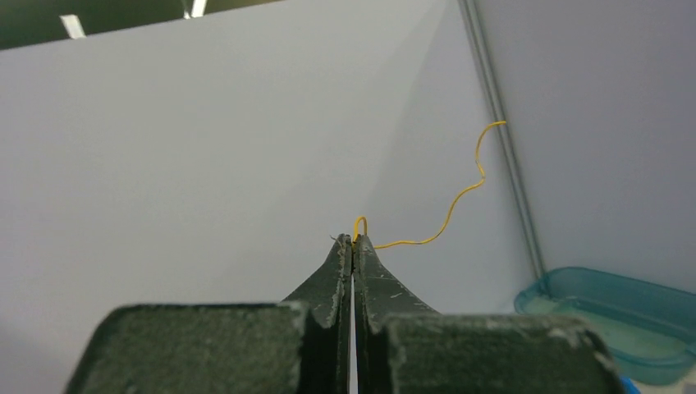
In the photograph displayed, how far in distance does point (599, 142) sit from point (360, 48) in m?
0.580

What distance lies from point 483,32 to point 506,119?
23.9 cm

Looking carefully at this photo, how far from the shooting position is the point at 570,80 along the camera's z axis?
79.8 cm

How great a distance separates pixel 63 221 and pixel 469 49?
3.124 feet

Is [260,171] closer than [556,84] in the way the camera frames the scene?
Yes

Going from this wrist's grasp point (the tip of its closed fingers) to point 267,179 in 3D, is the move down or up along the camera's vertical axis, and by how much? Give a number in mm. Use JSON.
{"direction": "up", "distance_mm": 54}

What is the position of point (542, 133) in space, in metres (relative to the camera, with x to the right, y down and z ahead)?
(0.483, -0.163, 0.904)

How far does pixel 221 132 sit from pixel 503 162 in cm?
75.7

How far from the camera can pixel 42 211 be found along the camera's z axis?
0.528m

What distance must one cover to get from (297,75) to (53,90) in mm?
396

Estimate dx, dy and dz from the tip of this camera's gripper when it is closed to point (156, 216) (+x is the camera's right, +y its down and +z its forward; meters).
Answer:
(-0.337, 0.014, 0.451)

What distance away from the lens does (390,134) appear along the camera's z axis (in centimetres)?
82.5

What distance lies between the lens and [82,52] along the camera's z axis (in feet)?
1.795

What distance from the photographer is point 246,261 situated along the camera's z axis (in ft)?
2.212

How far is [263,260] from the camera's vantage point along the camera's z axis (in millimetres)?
690

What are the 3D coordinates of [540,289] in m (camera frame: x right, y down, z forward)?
(0.551, 0.272, 1.039)

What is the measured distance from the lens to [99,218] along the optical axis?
1.844 ft

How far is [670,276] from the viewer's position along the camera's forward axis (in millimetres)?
780

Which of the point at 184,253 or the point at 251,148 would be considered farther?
the point at 251,148

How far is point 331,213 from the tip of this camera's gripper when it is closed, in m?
0.611

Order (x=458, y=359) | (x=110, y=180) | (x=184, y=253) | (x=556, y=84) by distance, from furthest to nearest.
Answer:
(x=556, y=84), (x=184, y=253), (x=110, y=180), (x=458, y=359)

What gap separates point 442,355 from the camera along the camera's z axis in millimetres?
32

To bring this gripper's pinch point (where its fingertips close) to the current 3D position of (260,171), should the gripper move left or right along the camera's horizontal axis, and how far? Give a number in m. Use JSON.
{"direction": "left", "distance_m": 0.179}

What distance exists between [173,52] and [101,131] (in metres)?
0.178

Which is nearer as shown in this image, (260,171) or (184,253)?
(184,253)

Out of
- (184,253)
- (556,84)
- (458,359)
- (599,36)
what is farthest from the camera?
(556,84)

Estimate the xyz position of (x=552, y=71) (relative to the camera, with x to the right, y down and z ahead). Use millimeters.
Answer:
(465, -294, 821)
